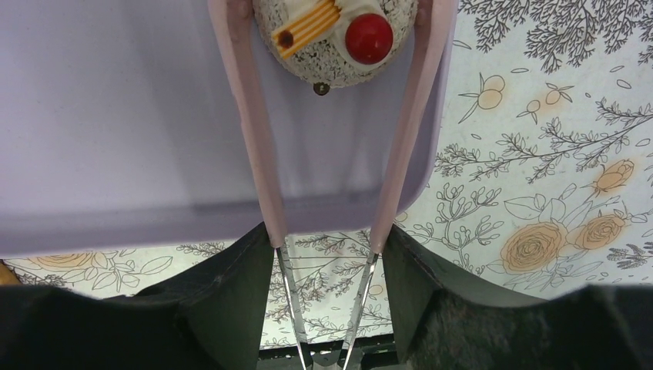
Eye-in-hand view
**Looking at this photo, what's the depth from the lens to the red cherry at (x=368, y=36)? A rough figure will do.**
9 cm.

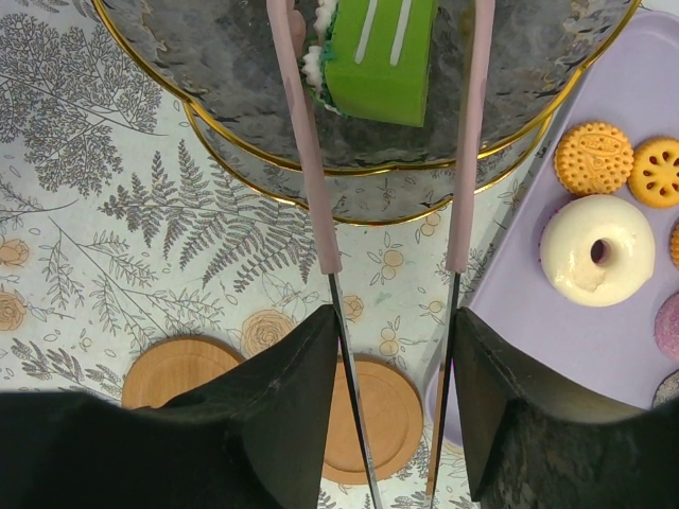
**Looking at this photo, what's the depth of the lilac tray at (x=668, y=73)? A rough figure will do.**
30 cm.

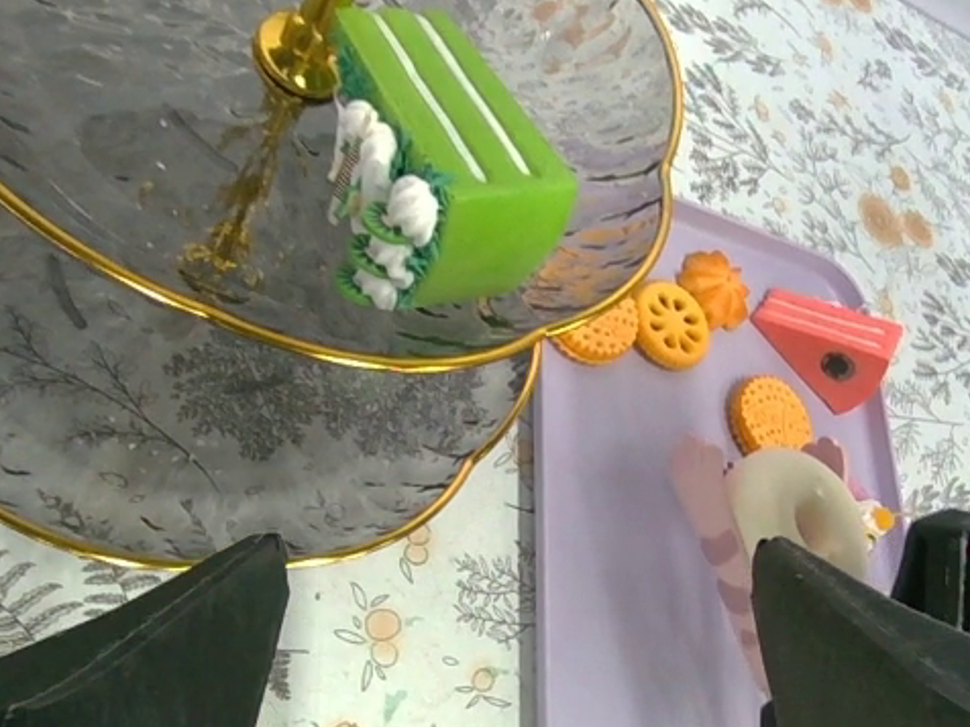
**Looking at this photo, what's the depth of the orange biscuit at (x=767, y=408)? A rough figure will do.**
43 cm.

